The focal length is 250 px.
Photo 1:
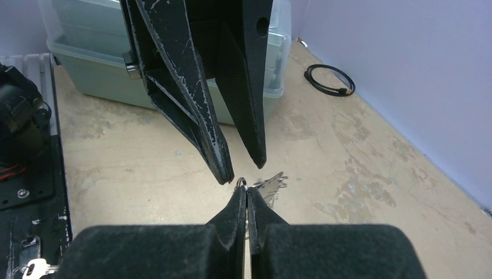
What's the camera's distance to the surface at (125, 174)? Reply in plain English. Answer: Along the camera's viewing axis, the surface at (125, 174) is 16.8 in out.
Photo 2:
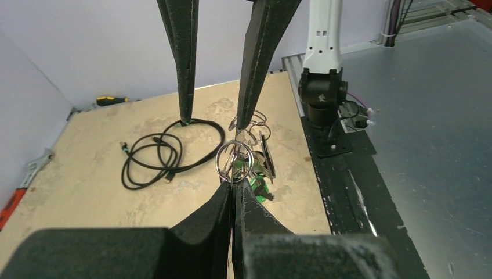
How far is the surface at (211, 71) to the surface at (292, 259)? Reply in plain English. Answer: The surface at (211, 71) and the surface at (292, 259) are 31.6 in apart.
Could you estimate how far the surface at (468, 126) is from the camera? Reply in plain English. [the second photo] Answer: The distance from the camera to the surface at (468, 126) is 19.0 in.
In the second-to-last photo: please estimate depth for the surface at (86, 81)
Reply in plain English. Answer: The range from the camera to the surface at (86, 81) is 19.3 in.
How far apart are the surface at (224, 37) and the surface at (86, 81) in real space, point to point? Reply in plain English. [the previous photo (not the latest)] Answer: The vector from the surface at (224, 37) to the surface at (86, 81) has a length of 18.2 in.
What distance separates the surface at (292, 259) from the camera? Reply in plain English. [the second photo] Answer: The camera is separated from the surface at (292, 259) by 1.3 in.
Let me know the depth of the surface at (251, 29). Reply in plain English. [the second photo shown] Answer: Along the camera's viewing axis, the surface at (251, 29) is 4.2 in out.
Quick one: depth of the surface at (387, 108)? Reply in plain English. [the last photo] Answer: The estimated depth of the surface at (387, 108) from the camera is 21.8 in.
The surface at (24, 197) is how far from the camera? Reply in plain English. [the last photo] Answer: From the lens, the surface at (24, 197) is about 23.9 in away.
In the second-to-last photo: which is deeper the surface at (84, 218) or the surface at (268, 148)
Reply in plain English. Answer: Of the pair the surface at (84, 218) and the surface at (268, 148), the one farther out is the surface at (268, 148).
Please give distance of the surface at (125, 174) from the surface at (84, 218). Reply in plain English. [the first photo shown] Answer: Straight-line distance, the surface at (125, 174) to the surface at (84, 218): 3.5 in.
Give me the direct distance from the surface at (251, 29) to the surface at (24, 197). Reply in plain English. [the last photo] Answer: In the real scene, the surface at (251, 29) and the surface at (24, 197) are separated by 30.3 in, point to point.
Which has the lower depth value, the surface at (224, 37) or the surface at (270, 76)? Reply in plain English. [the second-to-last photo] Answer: Out of the surface at (224, 37) and the surface at (270, 76), closest to the camera is the surface at (224, 37).
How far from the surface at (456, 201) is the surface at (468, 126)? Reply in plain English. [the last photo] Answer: The vector from the surface at (468, 126) to the surface at (456, 201) has a length of 7.1 in.
